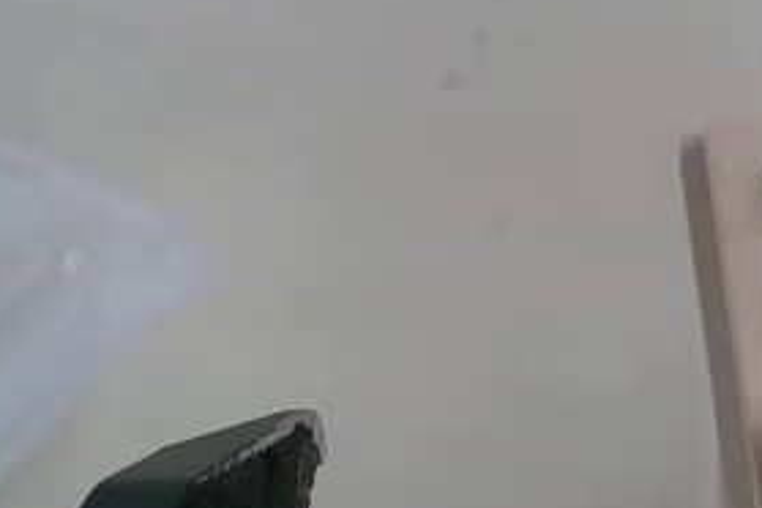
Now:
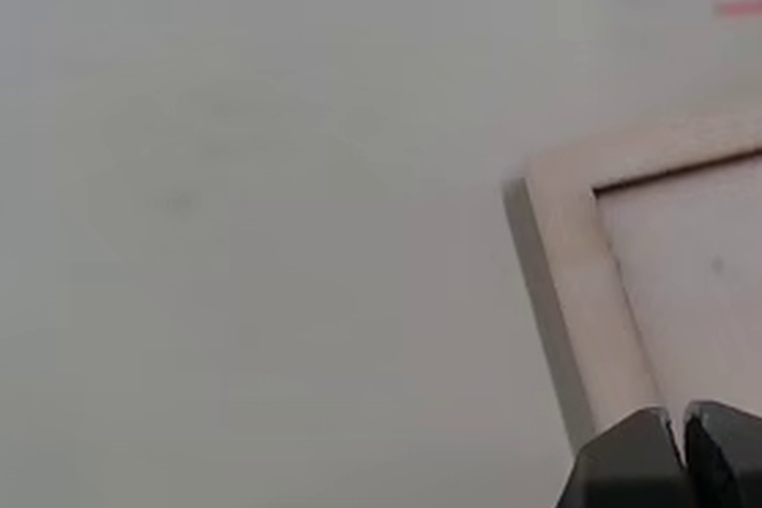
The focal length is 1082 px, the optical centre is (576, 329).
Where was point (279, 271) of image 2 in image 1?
[480, 195]
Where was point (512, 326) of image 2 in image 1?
[679, 283]
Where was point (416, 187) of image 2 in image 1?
[608, 135]
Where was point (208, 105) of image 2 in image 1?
[425, 18]
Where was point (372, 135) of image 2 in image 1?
[573, 76]
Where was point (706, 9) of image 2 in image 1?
out of view
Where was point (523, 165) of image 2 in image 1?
[705, 129]
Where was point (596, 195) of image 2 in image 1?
out of view
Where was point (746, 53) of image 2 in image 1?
out of view
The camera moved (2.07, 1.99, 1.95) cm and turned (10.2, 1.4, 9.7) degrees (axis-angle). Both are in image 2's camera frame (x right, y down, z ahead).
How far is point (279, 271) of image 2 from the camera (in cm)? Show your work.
Match in image 1: (480, 195)
Lens distortion: small
Without the rotation = (480, 195) rotated by (-10.2, -1.4, -9.7) degrees = (449, 408)
Shift in x = 449 - 279 = 170 px
Pixels from centre = 449 - 576 = -127 px
Depth = (focal length × move right - pixels from centre × move ahead) / shift = (1082 × 2.07 - (-127) × 1.95) / 170 = (2239.74 - (-247.65)) / 170 = 2487.39 / 170 = 14.6 cm
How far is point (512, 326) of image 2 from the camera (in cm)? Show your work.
Match in image 1: (679, 283)
Lens distortion: small
Without the rotation = (679, 283) rotated by (-10.2, -1.4, -9.7) degrees = (660, 461)
Shift in x = 660 - 512 = 148 px
Pixels from centre = 660 - 576 = 84 px
Depth = (focal length × move right - pixels from centre × move ahead) / shift = (1082 × 2.07 - 84 × 1.95) / 148 = (2239.74 - 163.8) / 148 = 2075.94 / 148 = 14.0 cm
